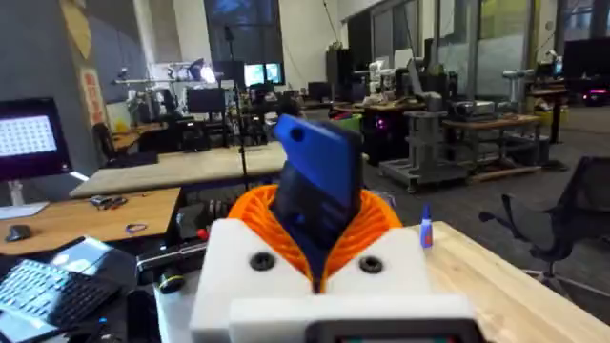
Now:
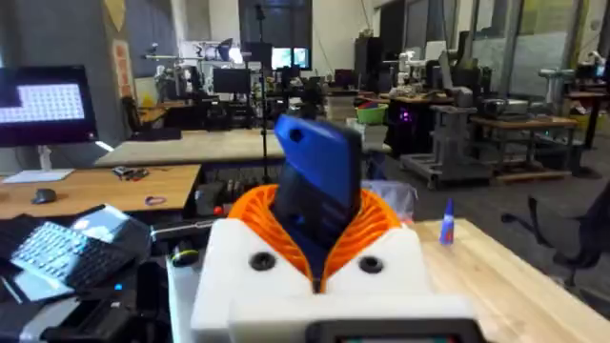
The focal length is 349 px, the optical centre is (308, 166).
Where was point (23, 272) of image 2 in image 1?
[3, 314]
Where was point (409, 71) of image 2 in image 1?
[380, 80]
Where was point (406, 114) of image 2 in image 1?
[381, 122]
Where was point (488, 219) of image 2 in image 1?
[466, 219]
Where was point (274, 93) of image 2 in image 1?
[250, 110]
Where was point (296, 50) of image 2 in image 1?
[269, 66]
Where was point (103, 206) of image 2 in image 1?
[82, 238]
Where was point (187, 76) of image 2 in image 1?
[160, 99]
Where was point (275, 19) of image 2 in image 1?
[245, 37]
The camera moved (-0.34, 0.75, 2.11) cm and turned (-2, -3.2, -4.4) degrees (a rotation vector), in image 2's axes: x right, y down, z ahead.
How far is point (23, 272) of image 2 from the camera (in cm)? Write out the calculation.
Match in image 1: (3, 314)
Lens distortion: small
Without the rotation = (3, 314) rotated by (2, 3.2, 4.4) degrees = (30, 272)
Disparity in x = 30 - 23 = 7 px, too small to triangulate
Depth by eye ≈ 72.7 cm
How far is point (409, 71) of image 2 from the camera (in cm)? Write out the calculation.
Match in image 1: (380, 80)
Lens distortion: small
Without the rotation = (380, 80) rotated by (2, 3.2, 4.4) degrees = (408, 72)
Disparity in x = 408 - 409 = -1 px, too small to triangulate
Depth by eye ≈ 416.3 cm
